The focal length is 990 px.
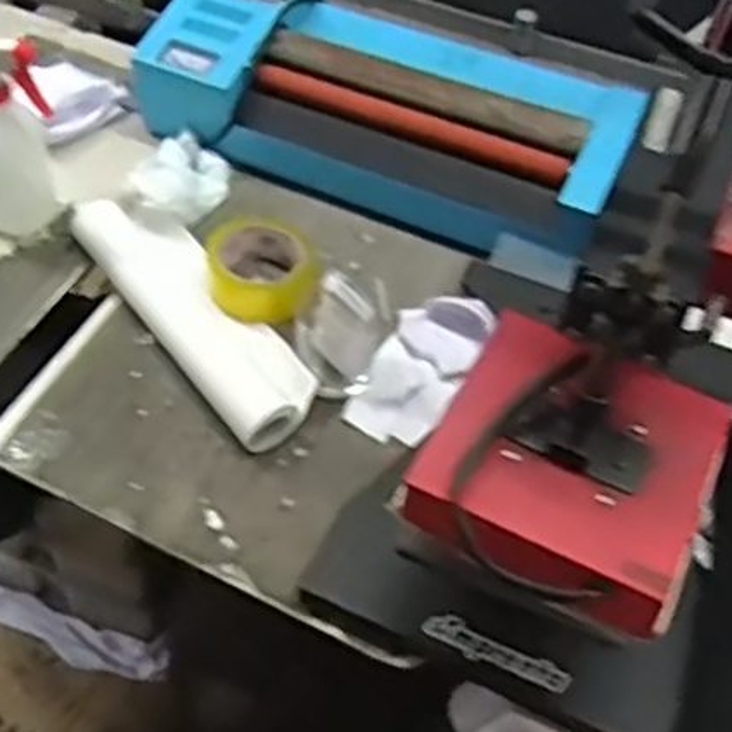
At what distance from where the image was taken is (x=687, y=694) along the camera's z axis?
28.14 inches

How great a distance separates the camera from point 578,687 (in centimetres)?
71.6

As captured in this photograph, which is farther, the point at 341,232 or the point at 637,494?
the point at 341,232

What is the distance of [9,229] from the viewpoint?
96.9 cm

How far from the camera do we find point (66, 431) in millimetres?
830

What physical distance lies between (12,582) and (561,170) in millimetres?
1066

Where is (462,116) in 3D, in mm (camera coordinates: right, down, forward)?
(95, -247, 977)

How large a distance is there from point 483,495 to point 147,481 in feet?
1.055

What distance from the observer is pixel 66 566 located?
143.1 centimetres

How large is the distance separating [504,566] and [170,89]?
0.661 metres

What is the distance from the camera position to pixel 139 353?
895mm

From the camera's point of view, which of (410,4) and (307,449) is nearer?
(307,449)

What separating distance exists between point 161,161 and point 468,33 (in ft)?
1.508

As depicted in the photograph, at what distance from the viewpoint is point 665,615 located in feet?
1.909

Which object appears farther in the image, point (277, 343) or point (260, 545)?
point (277, 343)

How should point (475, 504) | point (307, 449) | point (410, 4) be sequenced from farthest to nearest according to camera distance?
1. point (410, 4)
2. point (307, 449)
3. point (475, 504)

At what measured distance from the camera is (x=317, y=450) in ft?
2.774

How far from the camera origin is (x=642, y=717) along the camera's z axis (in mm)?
708

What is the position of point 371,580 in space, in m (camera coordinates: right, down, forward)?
(0.003, 0.156, 0.742)

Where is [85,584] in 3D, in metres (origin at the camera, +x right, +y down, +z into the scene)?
(-0.412, 0.318, 1.458)

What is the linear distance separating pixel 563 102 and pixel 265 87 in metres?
0.302

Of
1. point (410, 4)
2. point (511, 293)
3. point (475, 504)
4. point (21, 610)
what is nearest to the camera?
point (475, 504)
